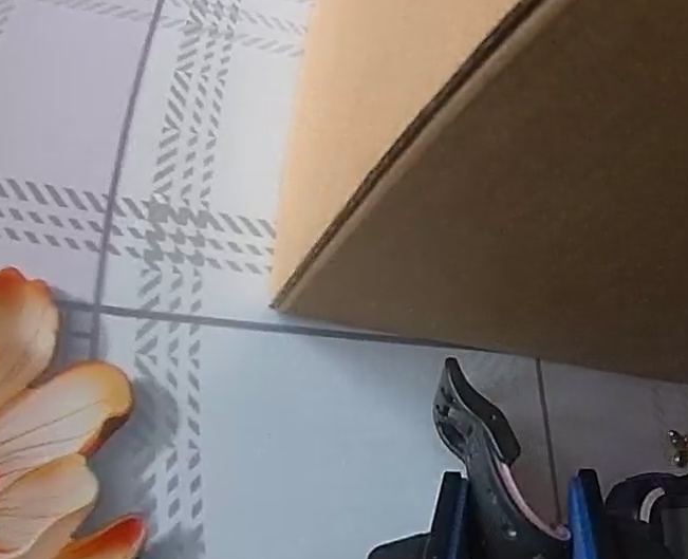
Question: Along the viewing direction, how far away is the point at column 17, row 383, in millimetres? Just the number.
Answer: 105

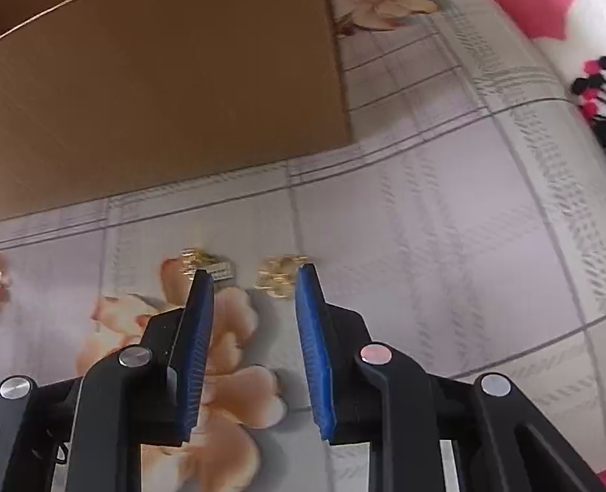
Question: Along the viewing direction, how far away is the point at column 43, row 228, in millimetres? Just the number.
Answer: 218

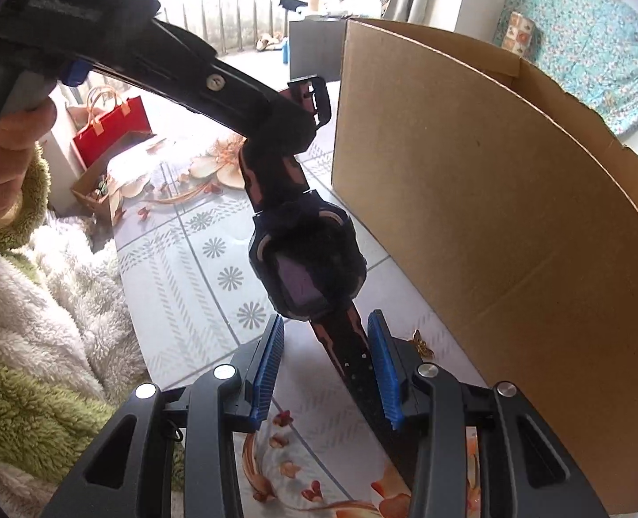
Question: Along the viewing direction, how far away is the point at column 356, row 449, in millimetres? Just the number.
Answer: 108

